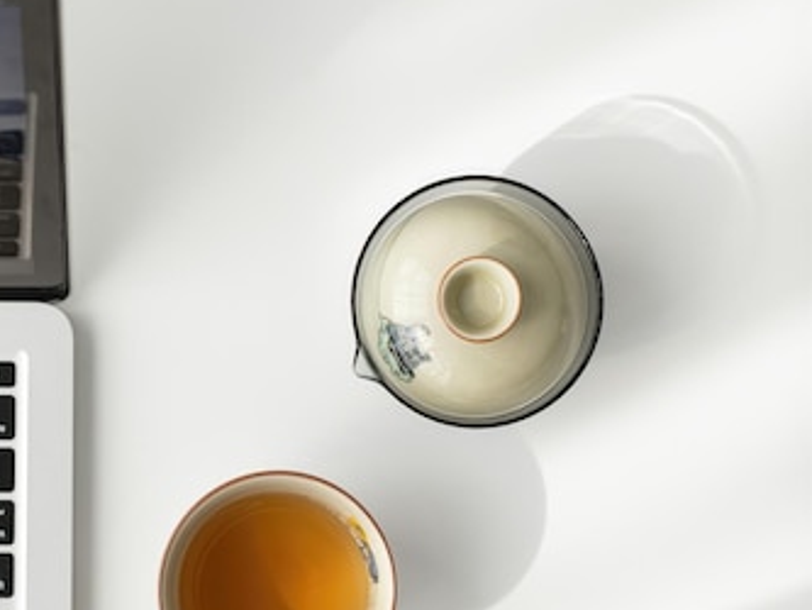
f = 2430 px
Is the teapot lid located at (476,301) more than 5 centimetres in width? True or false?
True
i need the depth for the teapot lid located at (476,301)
811 millimetres
